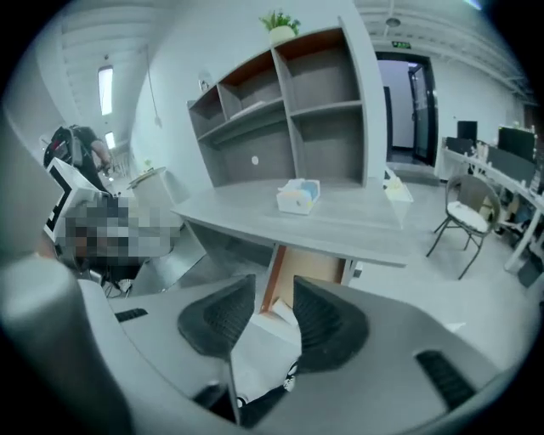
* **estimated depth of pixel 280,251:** 33.5 cm
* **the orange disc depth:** Orange disc not visible
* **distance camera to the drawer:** 31.2 cm
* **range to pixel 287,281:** 33.1 cm
